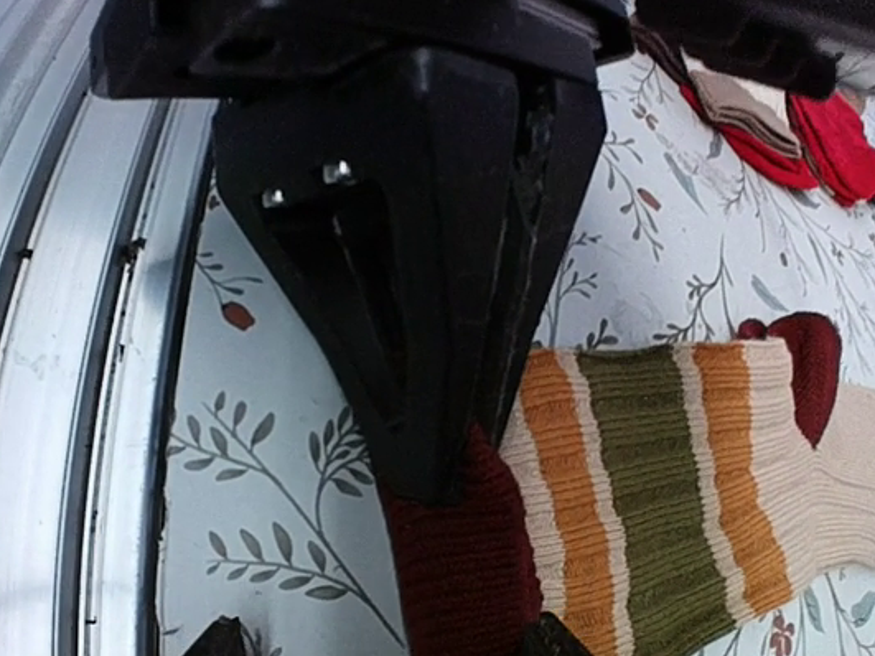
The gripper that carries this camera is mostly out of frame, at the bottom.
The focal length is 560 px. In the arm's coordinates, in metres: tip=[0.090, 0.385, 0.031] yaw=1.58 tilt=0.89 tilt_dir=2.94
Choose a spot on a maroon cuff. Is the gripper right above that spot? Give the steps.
Maroon cuff: at (465, 609)
Spot straight below the gripper: (361, 636)
Error right in the picture ≈ 0.015 m
Error up in the picture ≈ 0.006 m
Picture right, in the arm's axes = (cos(yaw), sin(yaw)) = (cos(1.58), sin(1.58)) = (-0.009, 1.000)
Picture up, in the arm's axes = (-sin(yaw), cos(yaw)) = (-1.000, -0.009)
Move = error right * picture right + error up * picture up = 0.015 * (-0.009, 1.000) + 0.006 * (-1.000, -0.009) = (-0.006, 0.015) m
Goal = tip + move = (0.090, 0.385) + (-0.006, 0.015) = (0.084, 0.400) m
Length of the move = sqrt((-0.006)^2 + 0.015^2) = 0.016 m
Lined up (within 0.02 m)? 0.016 < 0.02, so yes
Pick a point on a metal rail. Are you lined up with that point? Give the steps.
Metal rail: at (45, 378)
Spot straight below the gripper: (361, 636)
Error right in the picture ≈ -0.074 m
Error up in the picture ≈ 0.053 m
Picture right, in the arm's axes = (cos(yaw), sin(yaw)) = (cos(1.58), sin(1.58)) = (-0.009, 1.000)
Picture up, in the arm's axes = (-sin(yaw), cos(yaw)) = (-1.000, -0.009)
Move = error right * picture right + error up * picture up = -0.074 * (-0.009, 1.000) + 0.053 * (-1.000, -0.009) = (-0.052, -0.074) m
Goal = tip + move = (0.090, 0.385) + (-0.052, -0.074) = (0.038, 0.311) m
Length of the move = sqrt((-0.052)^2 + (-0.074)^2) = 0.090 m
Lined up (within 0.02 m)? 0.090 >= 0.02, so no
